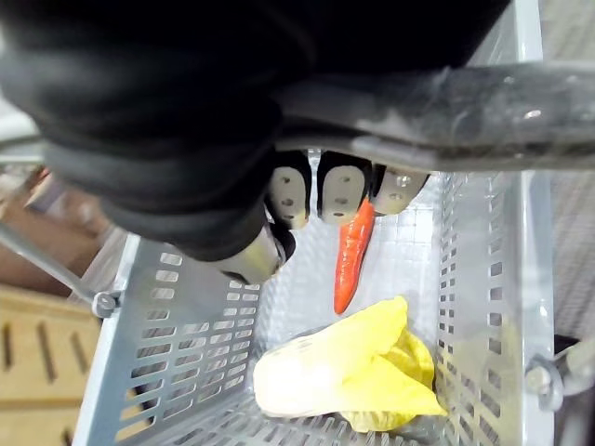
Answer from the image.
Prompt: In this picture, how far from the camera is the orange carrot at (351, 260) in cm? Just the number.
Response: 32.6

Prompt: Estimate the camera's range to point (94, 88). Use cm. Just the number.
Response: 4.1

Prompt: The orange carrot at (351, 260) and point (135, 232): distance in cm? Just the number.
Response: 28.3

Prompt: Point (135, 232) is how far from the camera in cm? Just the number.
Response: 6.6

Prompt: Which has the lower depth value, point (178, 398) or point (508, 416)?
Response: point (508, 416)

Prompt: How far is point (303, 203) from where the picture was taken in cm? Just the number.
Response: 10.4

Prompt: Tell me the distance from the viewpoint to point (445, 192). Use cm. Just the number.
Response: 29.3

